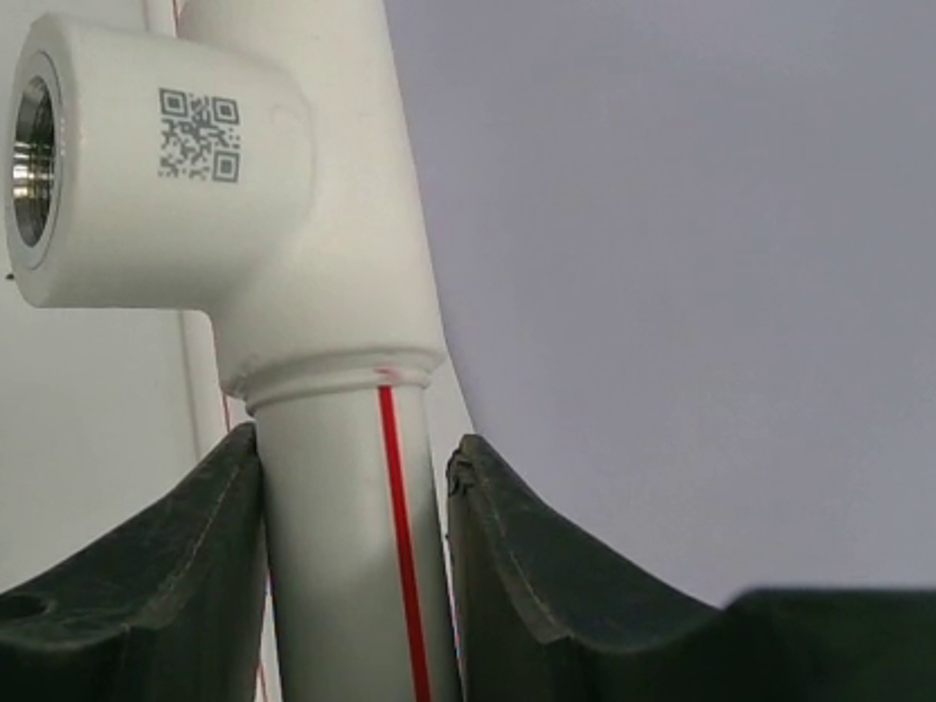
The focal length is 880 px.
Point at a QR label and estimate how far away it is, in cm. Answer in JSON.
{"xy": [201, 147], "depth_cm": 11.0}
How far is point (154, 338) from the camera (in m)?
0.54
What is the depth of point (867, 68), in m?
0.45
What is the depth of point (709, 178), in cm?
51.9
